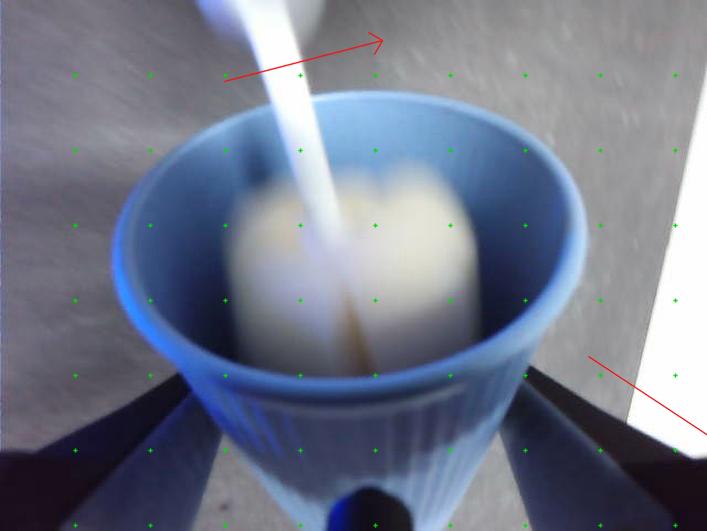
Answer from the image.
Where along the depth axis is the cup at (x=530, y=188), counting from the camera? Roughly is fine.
9 cm.
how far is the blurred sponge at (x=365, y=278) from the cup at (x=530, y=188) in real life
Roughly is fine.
4 cm.
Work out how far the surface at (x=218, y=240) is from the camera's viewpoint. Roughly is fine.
11 cm.
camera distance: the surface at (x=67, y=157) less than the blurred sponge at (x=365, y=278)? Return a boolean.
False
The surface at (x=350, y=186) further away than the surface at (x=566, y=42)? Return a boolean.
False
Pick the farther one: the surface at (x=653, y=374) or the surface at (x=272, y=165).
The surface at (x=653, y=374).
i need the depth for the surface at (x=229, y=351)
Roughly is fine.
12 cm.
